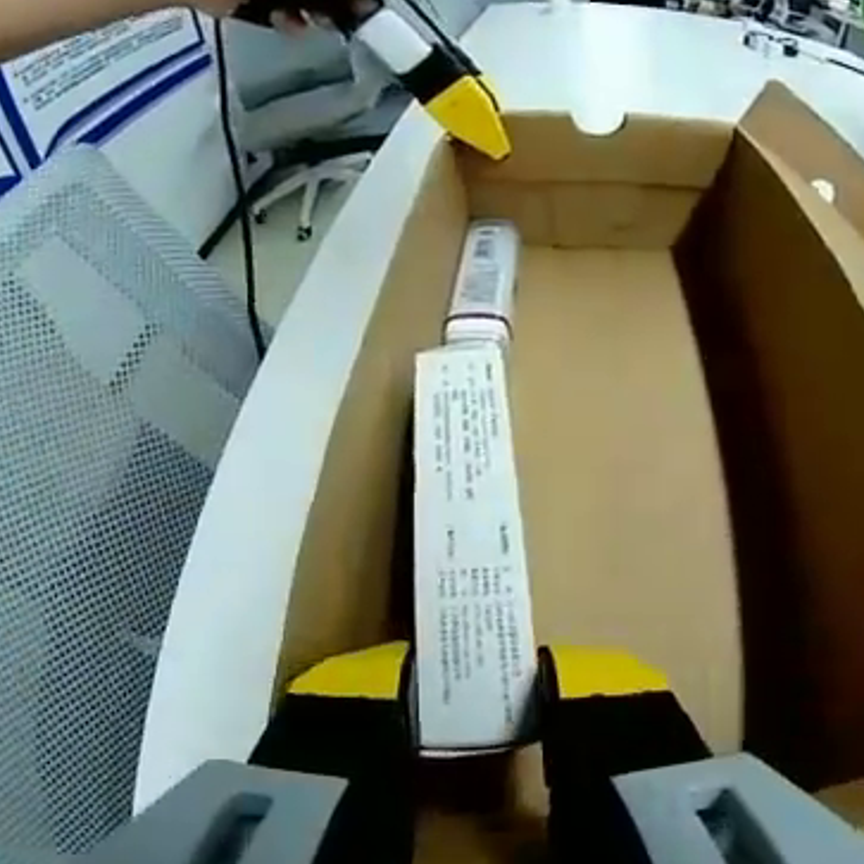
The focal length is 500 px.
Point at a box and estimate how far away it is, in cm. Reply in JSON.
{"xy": [472, 631], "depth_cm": 11.0}
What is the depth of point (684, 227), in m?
0.254
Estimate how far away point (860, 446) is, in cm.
12.2
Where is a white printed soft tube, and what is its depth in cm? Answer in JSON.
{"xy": [489, 263], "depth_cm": 23.4}
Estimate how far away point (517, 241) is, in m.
0.255
